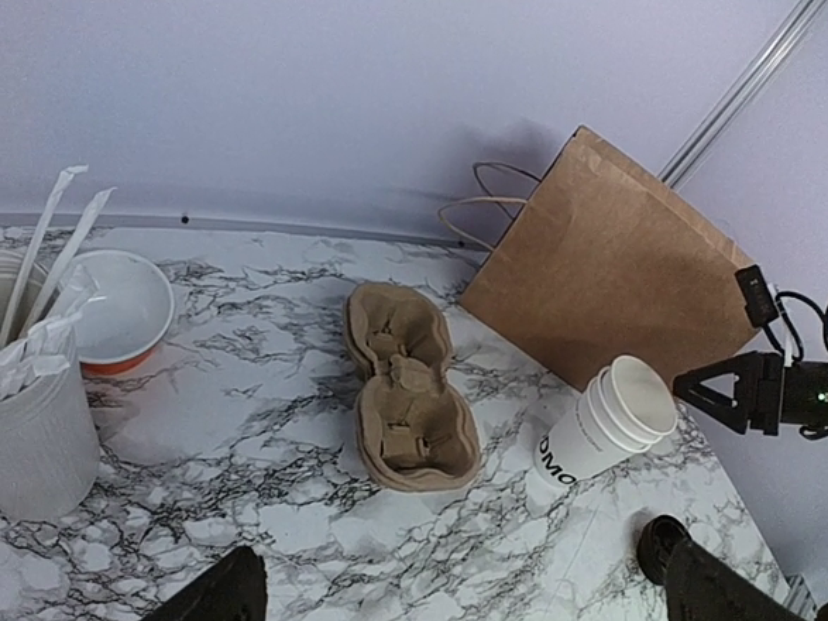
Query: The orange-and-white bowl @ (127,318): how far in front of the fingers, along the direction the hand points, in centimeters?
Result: 24.6 centimeters forward.
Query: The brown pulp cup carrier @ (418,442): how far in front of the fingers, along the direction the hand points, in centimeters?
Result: 27.8 centimeters forward.
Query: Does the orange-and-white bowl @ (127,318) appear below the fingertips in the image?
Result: No.
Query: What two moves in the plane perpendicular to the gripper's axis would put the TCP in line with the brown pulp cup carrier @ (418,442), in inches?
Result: Move the gripper 1.6 inches left and 7.2 inches down.
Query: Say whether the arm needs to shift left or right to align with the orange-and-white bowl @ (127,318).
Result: left
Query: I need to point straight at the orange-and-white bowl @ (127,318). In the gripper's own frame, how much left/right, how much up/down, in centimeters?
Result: The in-plane displacement from the gripper axis to the orange-and-white bowl @ (127,318) amounts to 28.2 centimeters left and 4.5 centimeters down.
